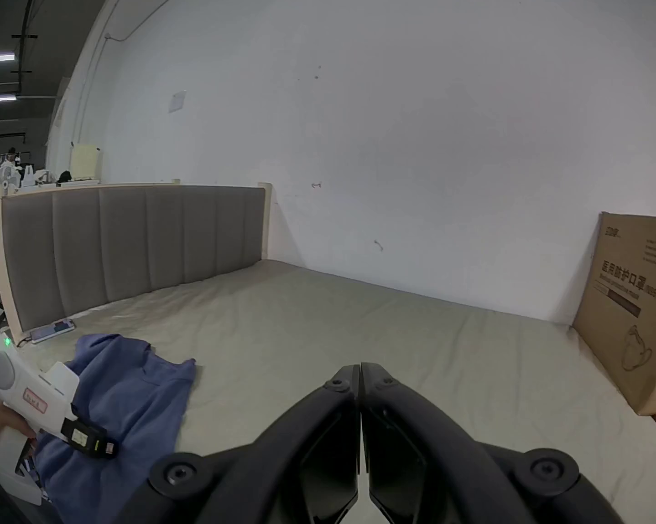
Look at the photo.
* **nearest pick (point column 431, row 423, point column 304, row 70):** point column 431, row 423
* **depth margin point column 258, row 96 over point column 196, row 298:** 0.437 m
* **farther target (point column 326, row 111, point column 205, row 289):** point column 326, row 111
